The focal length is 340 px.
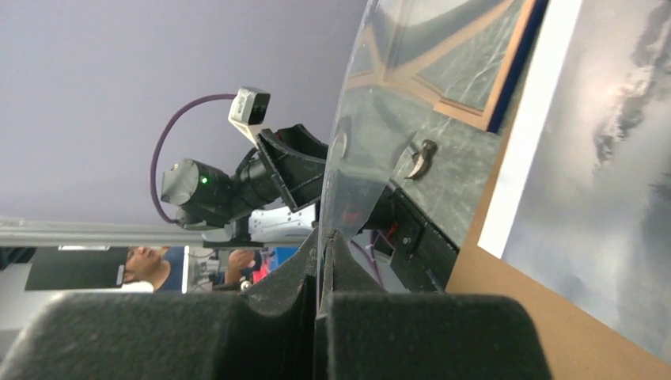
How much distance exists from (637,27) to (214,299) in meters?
0.397

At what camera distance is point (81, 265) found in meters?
0.906

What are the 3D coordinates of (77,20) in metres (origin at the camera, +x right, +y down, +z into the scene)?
(-0.466, -0.297, 0.599)

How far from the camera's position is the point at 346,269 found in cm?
9.3

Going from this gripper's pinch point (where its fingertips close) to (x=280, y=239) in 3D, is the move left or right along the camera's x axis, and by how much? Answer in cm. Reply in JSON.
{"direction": "left", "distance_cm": 11.6}

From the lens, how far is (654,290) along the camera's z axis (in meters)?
0.266

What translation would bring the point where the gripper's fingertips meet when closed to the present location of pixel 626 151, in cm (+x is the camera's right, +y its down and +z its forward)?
(25.0, -5.0, 14.2)

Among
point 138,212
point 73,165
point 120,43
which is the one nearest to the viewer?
point 120,43

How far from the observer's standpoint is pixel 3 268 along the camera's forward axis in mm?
3036

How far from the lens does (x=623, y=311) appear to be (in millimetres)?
284

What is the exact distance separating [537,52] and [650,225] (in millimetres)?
210

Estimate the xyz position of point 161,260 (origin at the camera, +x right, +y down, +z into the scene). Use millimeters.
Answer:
(-932, 374, 1767)

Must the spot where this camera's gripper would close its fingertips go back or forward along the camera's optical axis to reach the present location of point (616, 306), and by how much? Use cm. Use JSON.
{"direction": "forward", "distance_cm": 14.0}

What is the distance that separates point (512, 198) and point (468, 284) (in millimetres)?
131

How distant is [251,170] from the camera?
1.438 feet

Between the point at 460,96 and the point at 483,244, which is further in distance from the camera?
the point at 460,96

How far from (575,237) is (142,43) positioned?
2.465ft

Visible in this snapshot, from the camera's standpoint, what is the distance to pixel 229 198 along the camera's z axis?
1.471 ft

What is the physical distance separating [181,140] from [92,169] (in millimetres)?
191

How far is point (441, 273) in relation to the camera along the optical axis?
0.505 m

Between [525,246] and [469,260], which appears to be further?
[469,260]

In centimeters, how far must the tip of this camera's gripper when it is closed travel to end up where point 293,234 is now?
51.6

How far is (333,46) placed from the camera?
75.1 cm

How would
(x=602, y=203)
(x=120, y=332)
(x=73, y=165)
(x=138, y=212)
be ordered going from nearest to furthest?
(x=120, y=332) < (x=602, y=203) < (x=73, y=165) < (x=138, y=212)

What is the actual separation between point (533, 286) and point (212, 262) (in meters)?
0.931

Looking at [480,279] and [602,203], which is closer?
[602,203]

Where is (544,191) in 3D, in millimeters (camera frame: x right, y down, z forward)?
(213, 3, 359)
